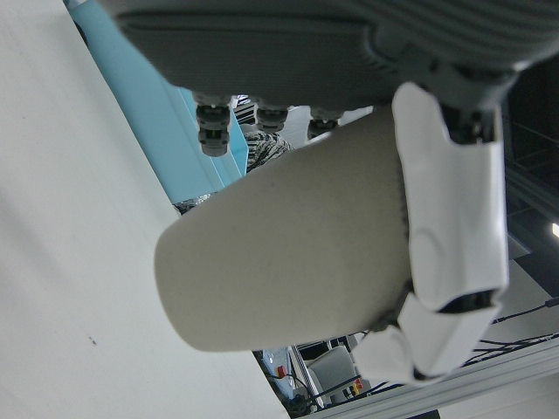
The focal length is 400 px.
(1) Find the depth of the cup at column 288, row 258. Give it in cm.
Solution: 10.6 cm from the camera.
(2) Tell me the distance from the viewpoint to the surface at column 483, row 175. Give it in cm.
Solution: 7.3 cm.
(3) Compare the surface at column 275, row 51 with the surface at column 288, row 281: which one is closer to the camera?
Solution: The surface at column 275, row 51, I think.
(4) From where this photo was taken, how far away is the surface at column 389, row 133? Give it in cm.
Solution: 10.3 cm, roughly.
(5) At what distance from the camera does the surface at column 398, row 345 appear? Give it in cm.
Solution: The depth is 9.5 cm.
(6) How far into the scene is the surface at column 92, row 161, counting from the camera? Give it in cm.
Solution: Around 44.7 cm.
(7) Check whether the distance from the camera to the surface at column 253, row 231 exceeds 5 cm.
Solution: Yes
